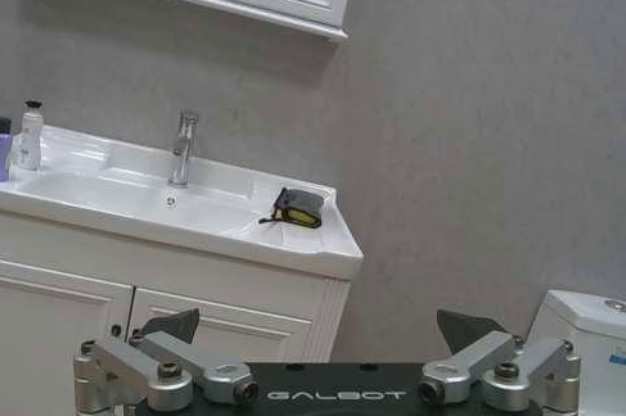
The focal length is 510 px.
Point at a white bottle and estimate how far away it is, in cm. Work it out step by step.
Pixel: (34, 120)
Edge pixels: (28, 170), (33, 102)
Size in pixels = sqrt((33 - 28)^2 + (170 - 102)^2) = 68 px
Real size: about 14.4 cm
Distance = focal length * real size / size in pixels = 510 * 14.4 / 68 = 108.0 cm
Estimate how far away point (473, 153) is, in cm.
132.2
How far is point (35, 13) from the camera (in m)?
1.188
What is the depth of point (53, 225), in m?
0.856
